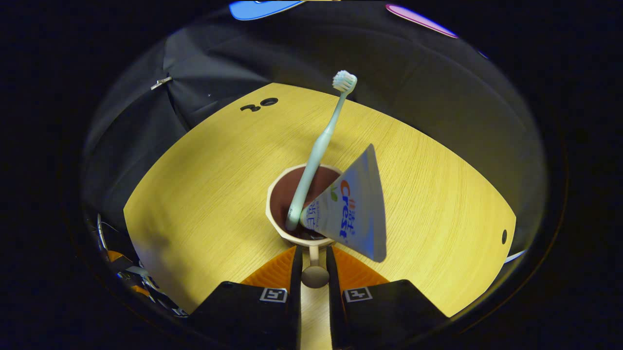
the point at 249,202 range from camera (cm) ... 24.6
range to the point at 193,175 (cm) ... 28.2
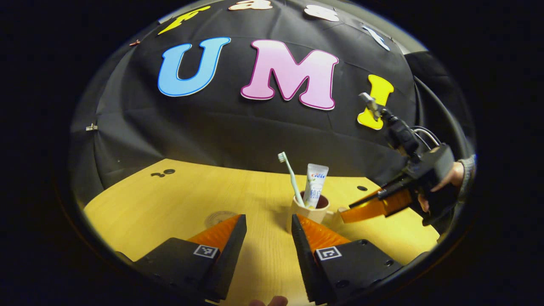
the point at 236,177 range from camera (cm) ... 52.5
range to the point at 199,171 (cm) ... 51.8
